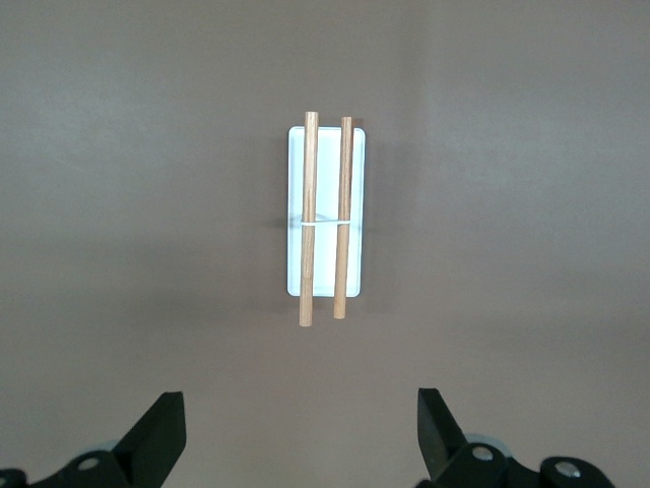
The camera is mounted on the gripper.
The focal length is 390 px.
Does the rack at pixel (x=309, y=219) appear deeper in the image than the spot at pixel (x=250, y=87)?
no
